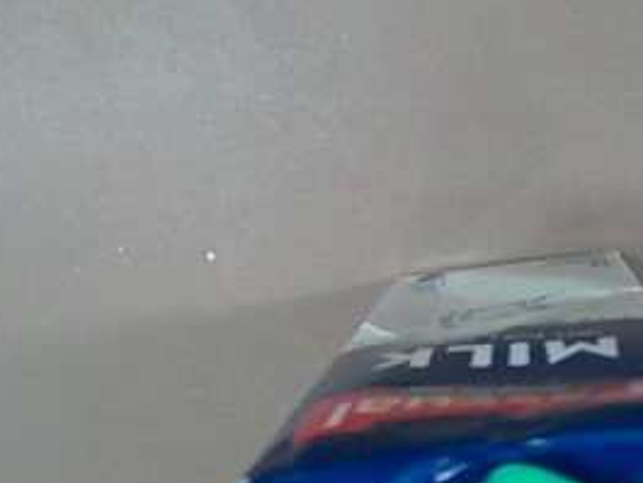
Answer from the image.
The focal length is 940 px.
(1) How far is the spot at (486, 370) to the spot at (350, 251), in m? Reply in plain English.
Solution: Approximately 0.154 m.
(2) Distance of the spot at (47, 472) relative to the spot at (49, 100), in m? Reply in plain English.
Solution: Roughly 0.126 m in a straight line.
(3) Report the depth value at the spot at (350, 251). Use m. Reply in plain English.
Solution: About 0.315 m from the camera.
(4) Can you tell if the spot at (384, 8) is closer to the camera than the spot at (486, 370)?
Solution: No.
(5) Camera distance of the spot at (173, 205), in m? Reply in plain English.
Solution: It's about 0.324 m away.
(6) how far away is the spot at (331, 78) from the camera in this shot
Use m. Reply in plain English.
Solution: It's about 0.310 m away.
